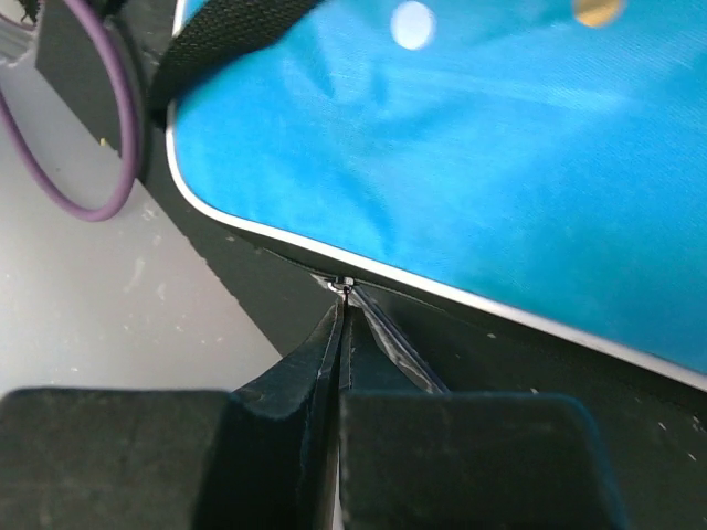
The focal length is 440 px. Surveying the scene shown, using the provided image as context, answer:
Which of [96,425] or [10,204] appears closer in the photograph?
[96,425]

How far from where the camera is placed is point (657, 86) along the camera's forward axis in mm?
99

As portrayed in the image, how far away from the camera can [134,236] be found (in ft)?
0.770

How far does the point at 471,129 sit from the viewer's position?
0.389 ft

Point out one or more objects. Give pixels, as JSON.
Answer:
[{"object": "purple cable", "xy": [128, 134]}]

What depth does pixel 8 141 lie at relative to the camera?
27.9 cm

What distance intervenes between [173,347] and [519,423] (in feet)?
0.800

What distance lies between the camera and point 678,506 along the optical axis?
0.441 ft

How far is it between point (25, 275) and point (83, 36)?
0.190 m

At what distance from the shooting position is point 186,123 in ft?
0.533

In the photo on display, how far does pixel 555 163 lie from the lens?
111 mm

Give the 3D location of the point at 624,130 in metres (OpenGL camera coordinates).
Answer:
(0.063, 0.032, -0.103)

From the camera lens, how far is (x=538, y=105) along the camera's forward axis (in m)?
0.110

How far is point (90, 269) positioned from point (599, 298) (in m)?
0.278

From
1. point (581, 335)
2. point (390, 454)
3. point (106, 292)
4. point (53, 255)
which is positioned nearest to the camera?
point (390, 454)

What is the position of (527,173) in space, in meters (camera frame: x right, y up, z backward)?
(0.044, 0.023, -0.114)

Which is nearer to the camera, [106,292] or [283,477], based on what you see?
[283,477]

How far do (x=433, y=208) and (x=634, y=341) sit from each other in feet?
0.210
